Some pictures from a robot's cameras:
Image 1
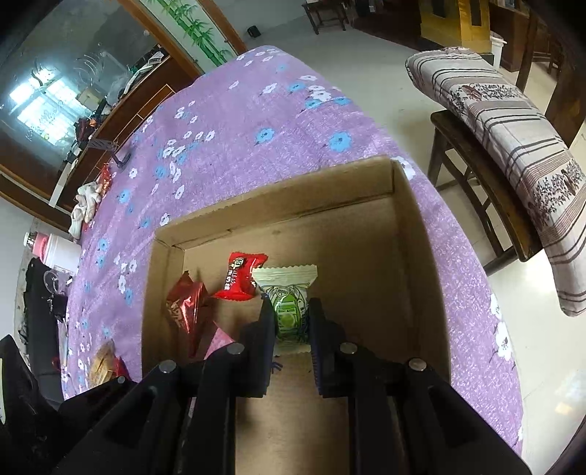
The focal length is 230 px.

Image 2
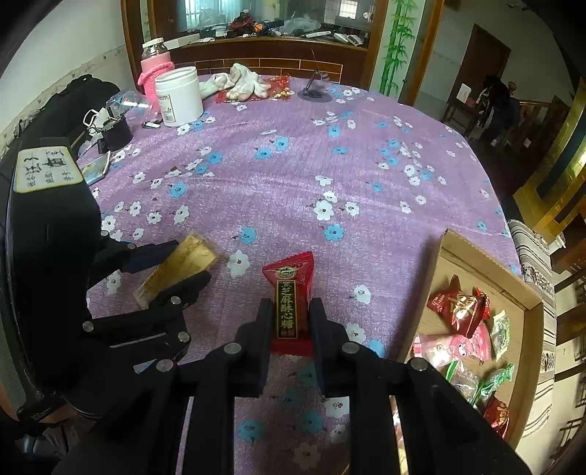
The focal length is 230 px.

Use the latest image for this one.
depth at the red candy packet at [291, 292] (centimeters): 12
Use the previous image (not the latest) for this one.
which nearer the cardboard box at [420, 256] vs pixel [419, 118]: cardboard box at [420, 256]
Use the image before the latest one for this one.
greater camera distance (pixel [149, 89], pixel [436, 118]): pixel [149, 89]
